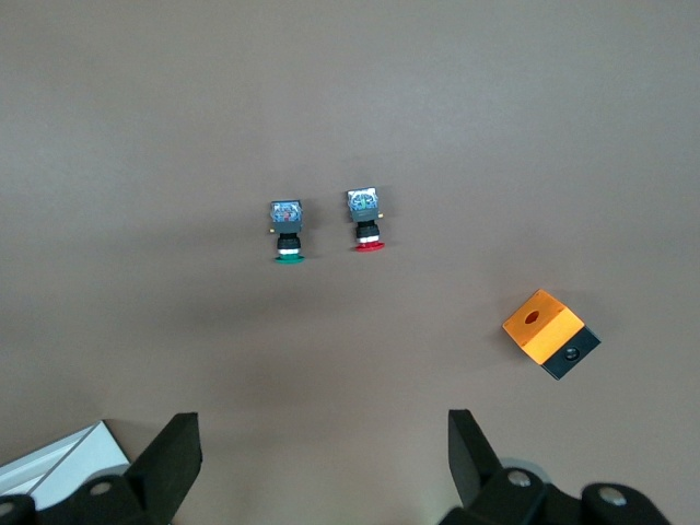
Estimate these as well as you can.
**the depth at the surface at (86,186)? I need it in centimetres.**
54.3 centimetres

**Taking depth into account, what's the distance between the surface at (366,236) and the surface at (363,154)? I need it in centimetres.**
10.2 centimetres

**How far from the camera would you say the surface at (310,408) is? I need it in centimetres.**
61.6 centimetres

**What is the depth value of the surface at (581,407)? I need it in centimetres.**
60.8 centimetres

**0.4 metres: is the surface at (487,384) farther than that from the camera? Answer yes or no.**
Yes

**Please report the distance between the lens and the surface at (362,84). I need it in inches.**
19.9 inches

